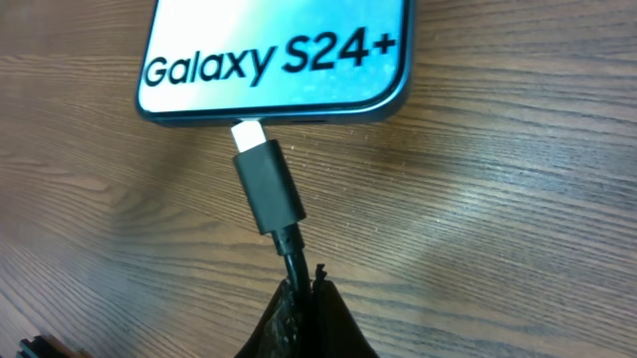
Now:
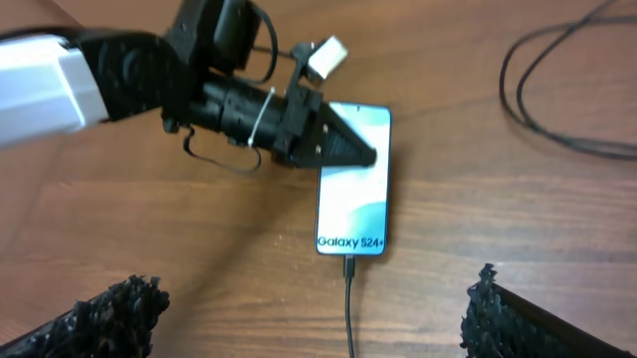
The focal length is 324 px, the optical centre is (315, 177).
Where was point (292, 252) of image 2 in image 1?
[310, 173]
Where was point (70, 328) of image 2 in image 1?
on the gripper
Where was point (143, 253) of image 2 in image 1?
[108, 157]
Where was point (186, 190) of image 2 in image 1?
hidden
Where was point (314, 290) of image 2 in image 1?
[343, 237]
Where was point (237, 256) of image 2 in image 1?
[228, 172]
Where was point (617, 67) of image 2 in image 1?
out of view
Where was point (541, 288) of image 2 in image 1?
out of view
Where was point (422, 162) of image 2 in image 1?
[569, 22]
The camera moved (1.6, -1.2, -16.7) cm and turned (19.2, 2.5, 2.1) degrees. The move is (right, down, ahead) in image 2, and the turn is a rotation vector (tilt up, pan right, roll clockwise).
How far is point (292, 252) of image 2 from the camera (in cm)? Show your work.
Same point in image 1: (310, 173)
Lens distortion: small
Without the rotation = (310, 173) rotated by (-19.2, -2.5, -2.1) degrees = (297, 286)
Disparity in y = 286 - 252 = 34 px
Pixels from centre = 286 - 177 = 109 px
Depth = (focal length · move down - pixels from centre · move ahead) / disparity = (324 · (-1.2) - 109 · (-16.7)) / 34 = (-388.8 - (-1820.3)) / 34 = 1431.5 / 34 = 42.1 cm
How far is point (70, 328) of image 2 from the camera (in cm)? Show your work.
Same point in image 1: it moves with the camera, so can't triangulate
Depth ≈ 6.2 cm
